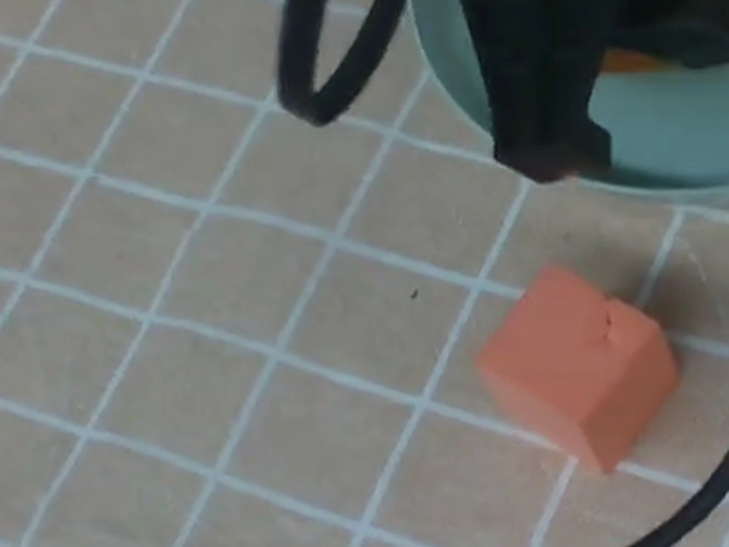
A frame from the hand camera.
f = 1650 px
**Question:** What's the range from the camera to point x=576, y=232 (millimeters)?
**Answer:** 476 mm

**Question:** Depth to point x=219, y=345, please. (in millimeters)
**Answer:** 497 mm

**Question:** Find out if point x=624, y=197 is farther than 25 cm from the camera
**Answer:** Yes

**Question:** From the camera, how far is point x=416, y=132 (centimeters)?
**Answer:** 51.4 cm

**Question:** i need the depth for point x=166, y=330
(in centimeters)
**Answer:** 50.6 cm

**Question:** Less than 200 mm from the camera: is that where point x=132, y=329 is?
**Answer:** No

